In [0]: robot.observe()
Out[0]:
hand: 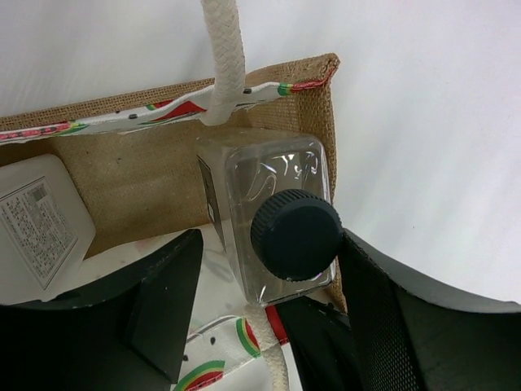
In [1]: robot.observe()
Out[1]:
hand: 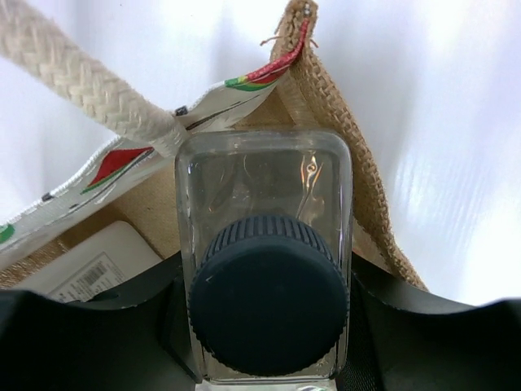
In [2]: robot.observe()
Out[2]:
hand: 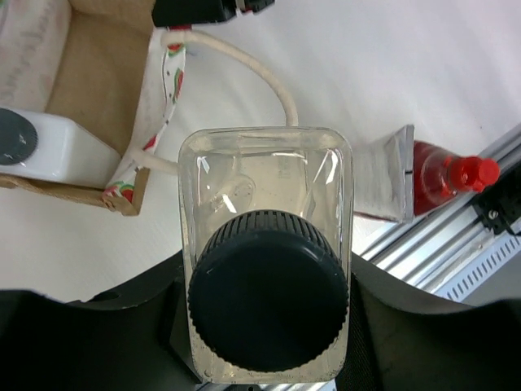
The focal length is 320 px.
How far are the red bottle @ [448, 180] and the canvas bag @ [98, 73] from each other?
Estimated: 38.4 cm.
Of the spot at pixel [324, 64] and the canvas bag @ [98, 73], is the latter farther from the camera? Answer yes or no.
no
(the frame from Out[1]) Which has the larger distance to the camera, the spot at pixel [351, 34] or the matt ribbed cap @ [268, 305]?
The spot at pixel [351, 34], I'd say.
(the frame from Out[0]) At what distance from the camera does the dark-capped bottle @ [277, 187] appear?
Roughly 12.9 cm.
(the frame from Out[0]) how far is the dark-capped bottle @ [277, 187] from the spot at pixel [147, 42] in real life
I get 19.0 cm.
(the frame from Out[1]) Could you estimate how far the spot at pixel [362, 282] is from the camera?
Roughly 8.5 cm.
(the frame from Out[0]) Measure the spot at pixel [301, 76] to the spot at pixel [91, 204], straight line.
Best guess: 20.5 cm.
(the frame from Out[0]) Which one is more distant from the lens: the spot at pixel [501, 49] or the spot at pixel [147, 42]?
The spot at pixel [501, 49] is deeper.
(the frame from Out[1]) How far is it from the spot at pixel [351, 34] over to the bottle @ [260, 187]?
About 18.5 cm apart.
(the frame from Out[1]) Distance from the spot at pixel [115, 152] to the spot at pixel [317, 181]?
They're about 5.8 cm apart.
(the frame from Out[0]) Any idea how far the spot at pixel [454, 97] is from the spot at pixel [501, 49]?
Around 7.8 cm, point to point.
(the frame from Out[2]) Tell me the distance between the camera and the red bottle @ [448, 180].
27.1 cm or so.
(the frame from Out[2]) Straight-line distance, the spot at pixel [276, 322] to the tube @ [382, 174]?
Looks like 22.3 cm.
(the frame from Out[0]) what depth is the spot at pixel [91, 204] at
It's 25.7 cm away.
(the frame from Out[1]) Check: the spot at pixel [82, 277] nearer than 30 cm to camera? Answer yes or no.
yes
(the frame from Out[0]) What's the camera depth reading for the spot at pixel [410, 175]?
Looks like 35.2 cm.
